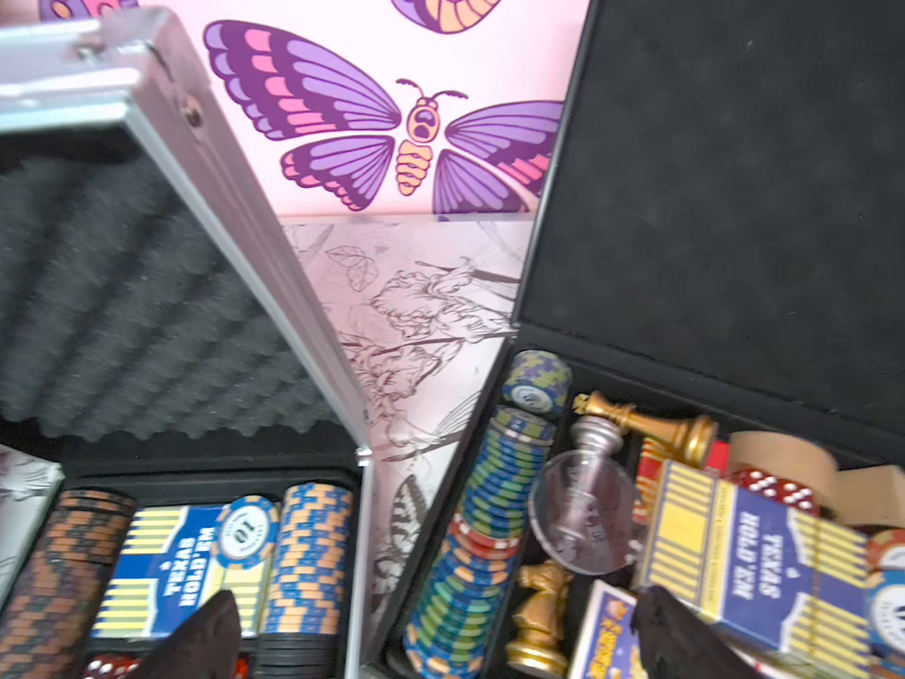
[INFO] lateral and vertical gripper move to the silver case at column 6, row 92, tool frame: left 9cm, then up 10cm
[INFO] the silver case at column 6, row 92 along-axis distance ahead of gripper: 4cm
